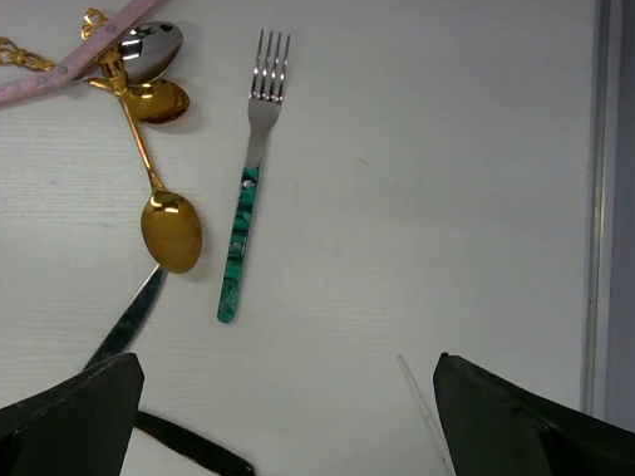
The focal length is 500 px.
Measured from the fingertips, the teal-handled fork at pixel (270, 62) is 296 millimetres away.
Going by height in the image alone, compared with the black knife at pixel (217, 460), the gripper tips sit higher.
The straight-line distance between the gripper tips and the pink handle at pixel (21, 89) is 332 millimetres.
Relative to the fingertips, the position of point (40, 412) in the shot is lower.
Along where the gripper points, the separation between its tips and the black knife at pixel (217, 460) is 67 millimetres.
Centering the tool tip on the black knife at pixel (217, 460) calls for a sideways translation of 50 millimetres left.
